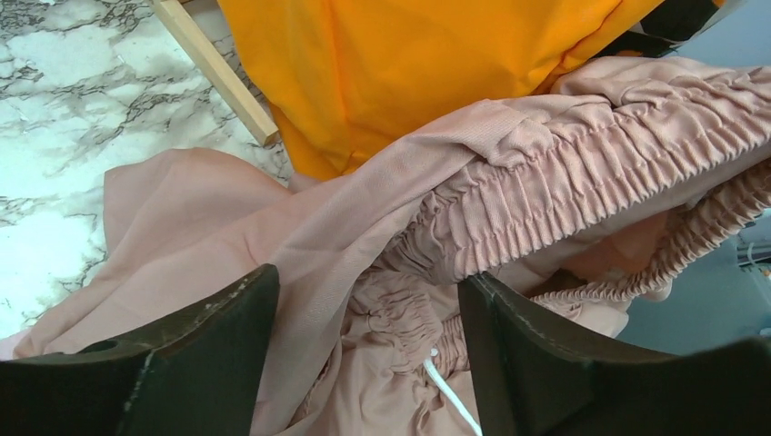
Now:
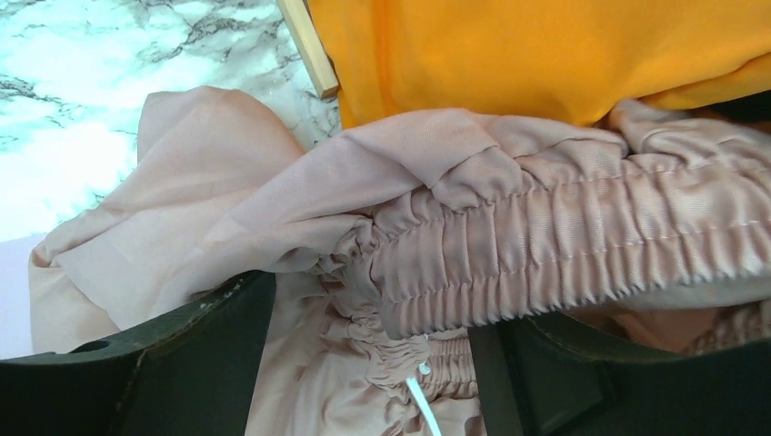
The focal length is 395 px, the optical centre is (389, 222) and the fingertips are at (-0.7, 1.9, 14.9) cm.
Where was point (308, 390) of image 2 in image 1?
[344, 387]
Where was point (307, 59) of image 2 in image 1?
[245, 113]
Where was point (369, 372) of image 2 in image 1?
[394, 360]
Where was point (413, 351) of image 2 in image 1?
[428, 331]
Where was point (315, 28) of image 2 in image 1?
[252, 85]
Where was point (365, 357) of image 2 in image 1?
[390, 345]
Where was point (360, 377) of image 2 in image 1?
[387, 366]
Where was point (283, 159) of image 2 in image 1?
[268, 195]
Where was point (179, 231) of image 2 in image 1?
[188, 270]
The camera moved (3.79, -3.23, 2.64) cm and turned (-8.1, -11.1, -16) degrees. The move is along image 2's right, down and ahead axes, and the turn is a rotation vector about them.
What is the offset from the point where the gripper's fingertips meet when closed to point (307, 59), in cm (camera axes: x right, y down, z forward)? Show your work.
In image 1: (245, 113)
Lens distortion: small
With the camera's turn undone = (245, 113) rotated by (8.1, 11.1, 16) degrees = (364, 31)
Shift in x = 364 − 307 = 57 px
Pixels from centre = 364 − 389 = -25 px
Depth = (focal length × move right − pixels from centre × move ahead) / shift = (395 × 3.79 − (-25) × 2.64) / 57 = (1497.05 − (-66)) / 57 = 1563.05 / 57 = 27.4 cm
Right of the camera ≈ -5.7 cm
Down from the camera ≈ -11.5 cm
From the fingertips = (right, down, depth) − fingertips = (-5.7, -11.5, 27.4) − (-0.7, 1.9, 14.9) = (-5.0, -13.4, 12.5) cm
Would closing now pinch that exact spot? no
